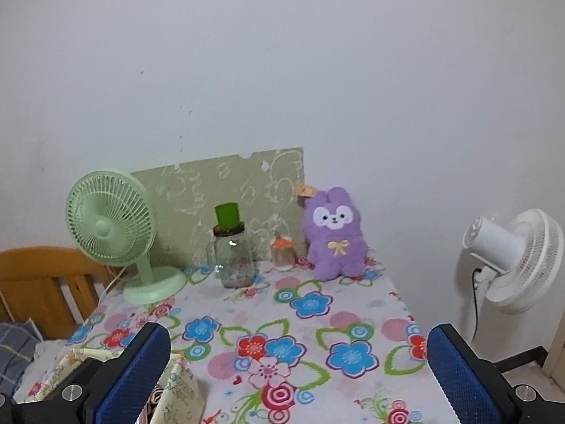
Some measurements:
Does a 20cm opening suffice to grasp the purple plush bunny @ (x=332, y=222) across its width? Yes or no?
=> yes
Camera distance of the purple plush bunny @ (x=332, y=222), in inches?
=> 27.5in
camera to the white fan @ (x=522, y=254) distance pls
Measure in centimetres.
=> 62.9cm
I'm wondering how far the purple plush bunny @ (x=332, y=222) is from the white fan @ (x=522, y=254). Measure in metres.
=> 0.496m
